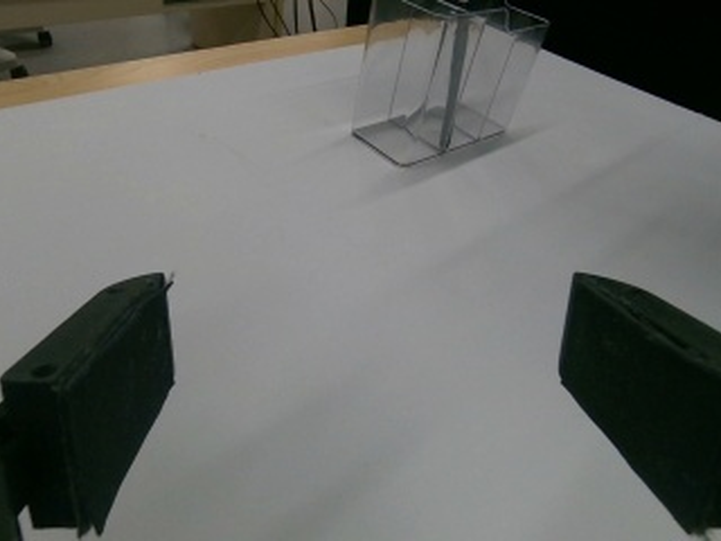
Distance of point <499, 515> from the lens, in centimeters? 18.0 centimeters.
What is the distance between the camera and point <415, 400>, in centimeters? 20.9 centimeters.
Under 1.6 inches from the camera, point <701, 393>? No.
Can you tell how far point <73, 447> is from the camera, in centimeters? 6.1 centimeters.
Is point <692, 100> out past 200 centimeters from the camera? No.
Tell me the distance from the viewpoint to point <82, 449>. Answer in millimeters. 63 millimeters.
